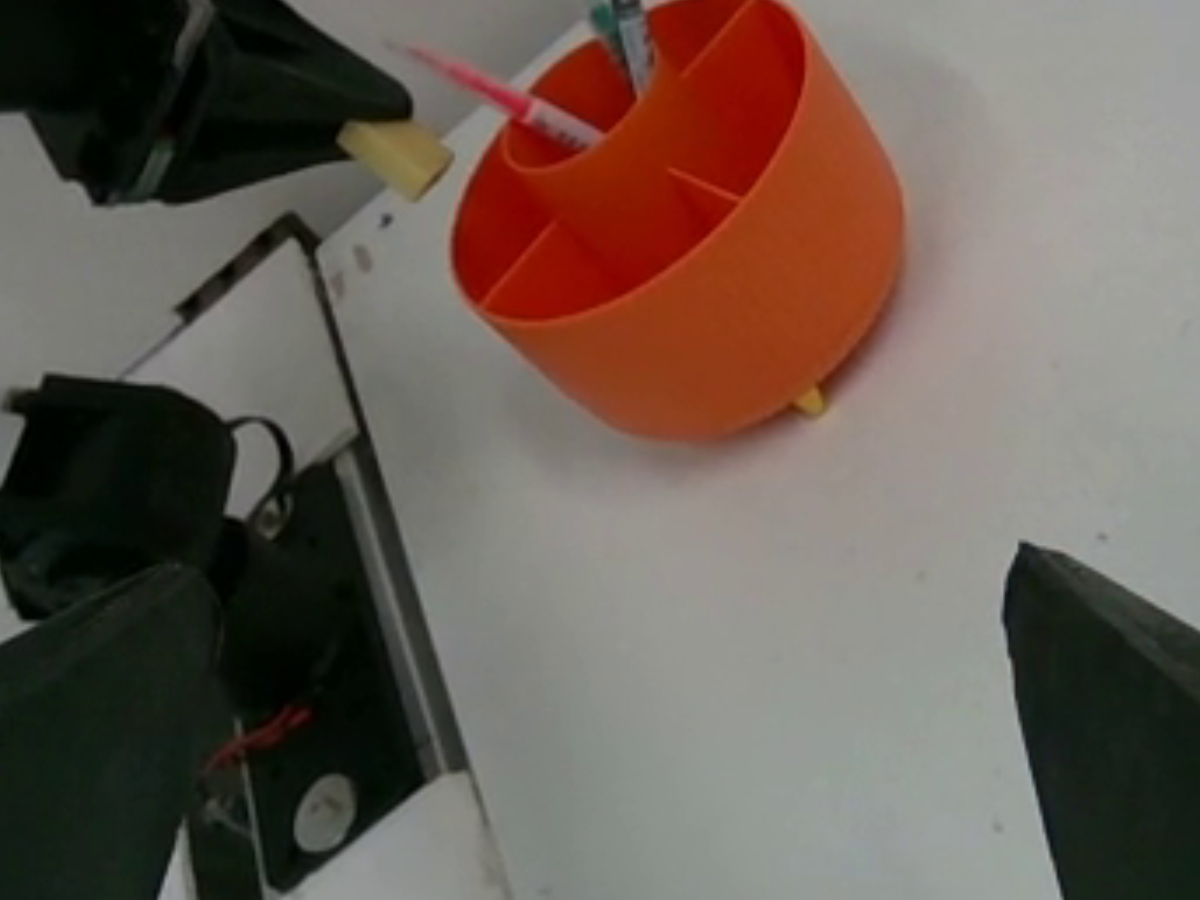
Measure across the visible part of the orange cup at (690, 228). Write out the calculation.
Physical size ≈ 13.6 cm
Edges: (567, 389), (824, 53)
Size in the image = √((824 - 567)² + (389 - 53)²) = 423 px
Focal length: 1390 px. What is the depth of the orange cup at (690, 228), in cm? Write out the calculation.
Distance = focal length · physical size / size in the image = 1390 · 13.6 / 423 = 44.7 cm
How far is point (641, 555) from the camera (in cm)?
49.3
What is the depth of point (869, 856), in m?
0.38
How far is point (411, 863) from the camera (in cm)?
47.1
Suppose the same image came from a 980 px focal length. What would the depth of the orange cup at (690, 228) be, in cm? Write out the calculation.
Distance = focal length · physical size / size in the image = 980 · 13.6 / 423 = 31.5 cm
